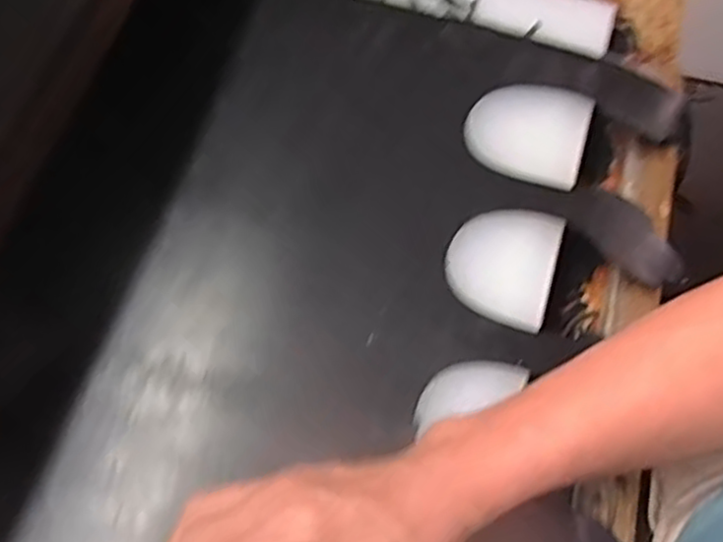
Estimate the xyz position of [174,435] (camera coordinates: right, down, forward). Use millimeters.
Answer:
(-103, 91, 403)

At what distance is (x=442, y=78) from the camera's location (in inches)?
20.40

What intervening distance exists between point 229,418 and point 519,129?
0.893 ft

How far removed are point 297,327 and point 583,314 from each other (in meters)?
0.203

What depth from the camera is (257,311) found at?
0.441 meters

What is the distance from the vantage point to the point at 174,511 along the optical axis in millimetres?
384

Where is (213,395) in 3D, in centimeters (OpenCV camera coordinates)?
(-8.5, 7.1, 41.7)

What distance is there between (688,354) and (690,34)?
1.862m

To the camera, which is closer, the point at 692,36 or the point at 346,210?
the point at 346,210

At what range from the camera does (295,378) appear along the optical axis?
426 mm

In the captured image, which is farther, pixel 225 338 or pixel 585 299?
pixel 585 299

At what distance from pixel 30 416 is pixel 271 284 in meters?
0.152

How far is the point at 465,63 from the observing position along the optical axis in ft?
1.749

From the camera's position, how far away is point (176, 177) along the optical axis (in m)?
0.465

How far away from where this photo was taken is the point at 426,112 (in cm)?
50.6

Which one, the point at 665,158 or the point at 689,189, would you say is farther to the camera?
the point at 689,189

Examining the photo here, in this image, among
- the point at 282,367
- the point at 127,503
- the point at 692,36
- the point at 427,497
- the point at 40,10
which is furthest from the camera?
the point at 692,36

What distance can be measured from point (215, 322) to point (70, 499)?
12.3cm

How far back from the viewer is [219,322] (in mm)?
436

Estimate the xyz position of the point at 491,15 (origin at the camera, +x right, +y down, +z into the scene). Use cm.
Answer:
(10.1, -20.0, 57.1)

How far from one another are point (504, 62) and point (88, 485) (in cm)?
39.9

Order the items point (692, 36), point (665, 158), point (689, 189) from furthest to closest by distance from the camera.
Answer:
point (692, 36) > point (689, 189) > point (665, 158)

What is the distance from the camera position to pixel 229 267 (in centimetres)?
44.8
